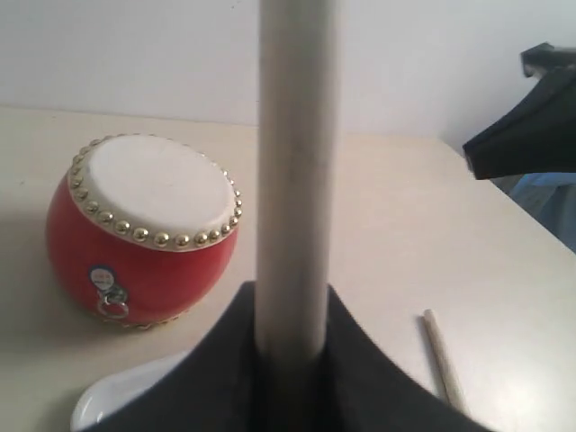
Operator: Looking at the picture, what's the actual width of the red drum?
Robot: About 14.0 centimeters.
